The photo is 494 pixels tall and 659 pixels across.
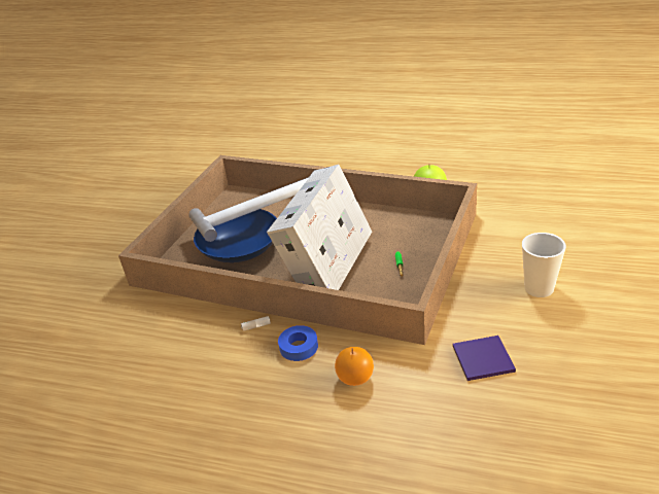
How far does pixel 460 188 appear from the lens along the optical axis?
1.379 m

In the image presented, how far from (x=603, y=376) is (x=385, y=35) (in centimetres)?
161.4

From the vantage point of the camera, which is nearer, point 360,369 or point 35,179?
point 360,369

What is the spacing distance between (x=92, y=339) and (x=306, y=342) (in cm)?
39.9

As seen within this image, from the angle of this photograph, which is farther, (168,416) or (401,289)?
(401,289)

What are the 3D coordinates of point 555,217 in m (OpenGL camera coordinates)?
(0.459, 0.060, -1.379)

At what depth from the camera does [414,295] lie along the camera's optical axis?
122.4 cm

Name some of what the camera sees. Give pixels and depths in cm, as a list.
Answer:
- bowl (238,238): 142.2 cm
- tile (483,357): 108.0 cm
- hammer (240,210): 138.9 cm

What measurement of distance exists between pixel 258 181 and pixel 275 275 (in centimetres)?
33.5

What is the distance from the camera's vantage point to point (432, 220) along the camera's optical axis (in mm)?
1408

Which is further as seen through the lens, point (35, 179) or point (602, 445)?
point (35, 179)

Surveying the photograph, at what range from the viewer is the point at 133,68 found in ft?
7.638

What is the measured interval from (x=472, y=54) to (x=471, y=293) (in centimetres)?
115.5

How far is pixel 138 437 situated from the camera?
3.380 ft

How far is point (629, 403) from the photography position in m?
0.989

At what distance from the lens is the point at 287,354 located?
112.3 cm

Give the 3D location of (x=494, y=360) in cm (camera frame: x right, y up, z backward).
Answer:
(26.1, -18.0, -107.3)

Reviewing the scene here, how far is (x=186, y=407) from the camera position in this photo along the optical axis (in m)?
1.070
